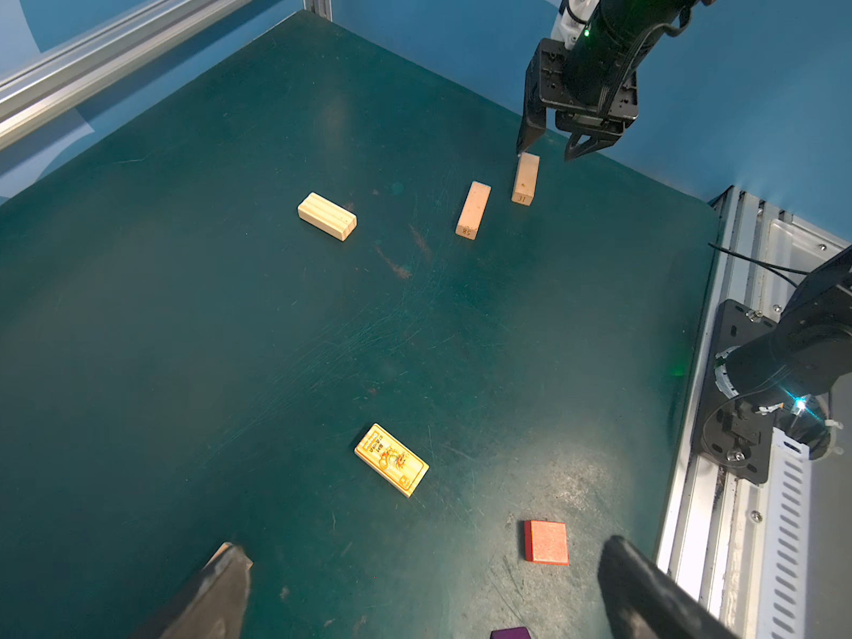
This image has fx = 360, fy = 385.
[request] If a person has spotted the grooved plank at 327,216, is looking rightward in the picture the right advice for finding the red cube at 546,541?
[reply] yes
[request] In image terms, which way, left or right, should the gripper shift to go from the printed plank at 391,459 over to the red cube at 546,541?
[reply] right
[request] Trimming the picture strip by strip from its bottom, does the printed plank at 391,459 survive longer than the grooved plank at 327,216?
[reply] no
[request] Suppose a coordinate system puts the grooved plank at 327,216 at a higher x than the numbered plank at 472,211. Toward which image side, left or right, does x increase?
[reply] left
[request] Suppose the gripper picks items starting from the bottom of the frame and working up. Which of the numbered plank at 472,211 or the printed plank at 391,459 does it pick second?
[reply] the numbered plank
